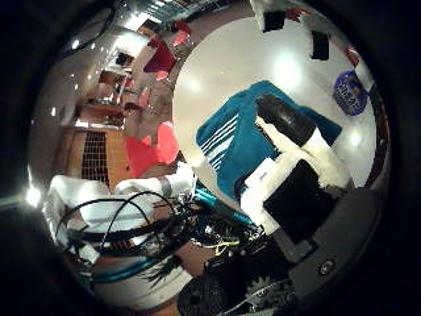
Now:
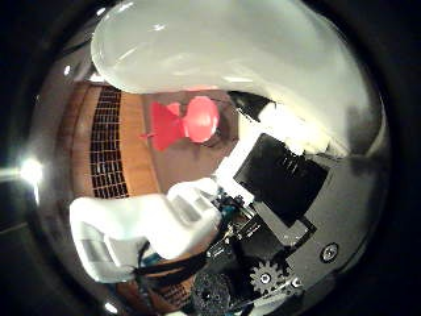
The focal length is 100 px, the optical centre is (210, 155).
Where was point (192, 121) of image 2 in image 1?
[164, 147]
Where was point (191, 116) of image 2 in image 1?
[162, 143]
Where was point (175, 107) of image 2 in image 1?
[148, 139]
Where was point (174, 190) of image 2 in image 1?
[118, 185]
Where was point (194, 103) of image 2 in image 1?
[161, 130]
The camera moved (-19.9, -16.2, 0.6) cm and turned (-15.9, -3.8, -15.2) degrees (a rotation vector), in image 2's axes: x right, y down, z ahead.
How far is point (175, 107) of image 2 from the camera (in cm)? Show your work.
In image 1: (148, 139)
Lens distortion: too large to triangulate
Depth ≈ 127.1 cm
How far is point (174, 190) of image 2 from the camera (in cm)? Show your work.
In image 1: (118, 185)
Lens distortion: too large to triangulate
Depth ≈ 28.2 cm
